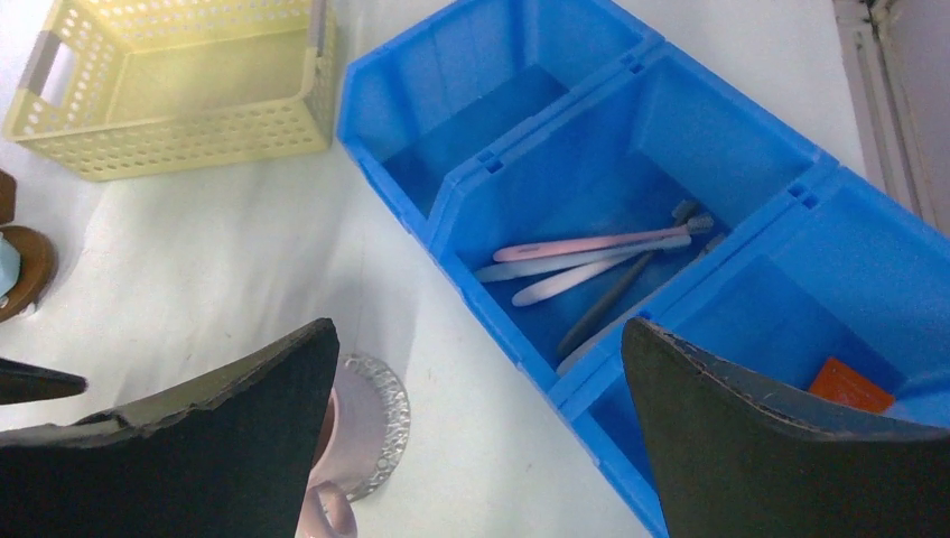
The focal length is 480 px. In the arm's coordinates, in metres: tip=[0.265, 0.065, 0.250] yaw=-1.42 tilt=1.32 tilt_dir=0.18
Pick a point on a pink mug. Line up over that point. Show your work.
Pink mug: pixel (351, 442)
Going straight down, the gripper lands at: (521, 424)
Offset right in the picture ≈ -0.107 m
Offset up in the picture ≈ -0.017 m
Picture right, in the arm's axes = (cos(yaw), sin(yaw)) = (cos(-1.42), sin(-1.42)) = (0.150, -0.989)
Picture up, in the arm's axes = (-sin(yaw), cos(yaw)) = (0.989, 0.150)
Move = offset right × picture right + offset up × picture up = -0.107 × (0.150, -0.989) + (-0.017) × (0.989, 0.150) = (-0.033, 0.103) m
Goal = tip + move = (0.265, 0.065) + (-0.033, 0.103) = (0.232, 0.168) m
Length of the move = √((-0.033)² + 0.103²) = 0.108 m
Already lined up (within 0.02 m)? 0.108 ≥ 0.02, so no
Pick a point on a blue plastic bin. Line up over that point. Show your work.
Blue plastic bin: pixel (832, 288)
Going straight down, the gripper lands at: (521, 424)
Offset right in the picture ≈ 0.237 m
Offset up in the picture ≈ 0.089 m
Picture right, in the arm's axes = (cos(yaw), sin(yaw)) = (cos(-1.42), sin(-1.42)) = (0.150, -0.989)
Picture up, in the arm's axes = (-sin(yaw), cos(yaw)) = (0.989, 0.150)
Move = offset right × picture right + offset up × picture up = 0.237 × (0.150, -0.989) + 0.089 × (0.989, 0.150) = (0.124, -0.221) m
Goal = tip + move = (0.265, 0.065) + (0.124, -0.221) = (0.389, -0.156) m
Length of the move = √(0.124² + (-0.221)²) = 0.253 m
Already lined up (within 0.02 m)? 0.253 ≥ 0.02, so no
